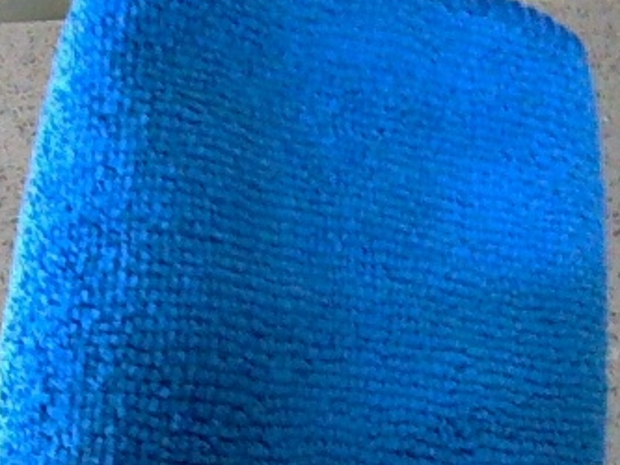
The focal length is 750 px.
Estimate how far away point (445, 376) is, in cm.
10.8
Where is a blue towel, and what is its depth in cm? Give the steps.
Position in the image: (298, 255)
Endpoints: (0, 336), (605, 357)
Span in the image = √((605 - 0)² + (357 - 336)²) = 605 px
Physical span ≈ 9.3 cm
Distance = focal length × physical span / span in the image = 750 × 9.3 / 605 = 11.5 cm
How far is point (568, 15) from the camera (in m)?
0.28
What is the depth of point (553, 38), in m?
0.13
